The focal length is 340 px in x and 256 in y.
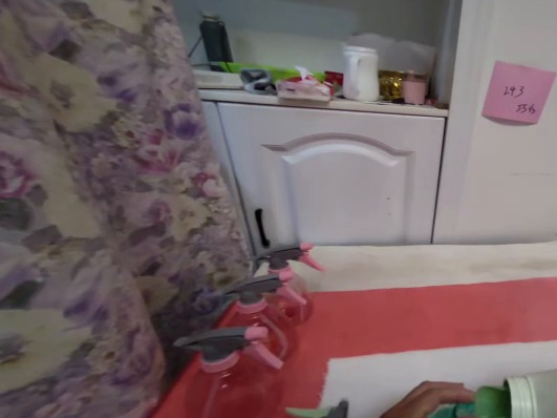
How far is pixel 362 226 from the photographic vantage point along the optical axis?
83.6 centimetres

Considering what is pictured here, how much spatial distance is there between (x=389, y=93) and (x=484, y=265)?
58.6 centimetres

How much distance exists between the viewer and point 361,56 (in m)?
0.68

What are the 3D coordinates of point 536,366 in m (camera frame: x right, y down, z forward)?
(0.330, 0.302, 0.384)

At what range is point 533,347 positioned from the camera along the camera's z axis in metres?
0.42

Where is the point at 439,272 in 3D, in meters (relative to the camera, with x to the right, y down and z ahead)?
(0.308, 0.183, 0.672)

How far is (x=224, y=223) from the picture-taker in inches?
29.26

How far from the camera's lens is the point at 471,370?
406 mm

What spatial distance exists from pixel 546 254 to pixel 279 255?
0.63 m

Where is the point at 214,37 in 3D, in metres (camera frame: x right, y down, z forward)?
(-0.120, -0.494, 0.915)

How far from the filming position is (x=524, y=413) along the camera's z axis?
225mm

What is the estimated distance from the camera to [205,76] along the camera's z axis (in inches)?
30.45

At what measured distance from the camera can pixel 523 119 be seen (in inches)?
23.30

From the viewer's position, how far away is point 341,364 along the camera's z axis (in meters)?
0.51

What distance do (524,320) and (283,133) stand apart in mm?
662

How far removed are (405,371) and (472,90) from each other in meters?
0.66

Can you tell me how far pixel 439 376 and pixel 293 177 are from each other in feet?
1.87
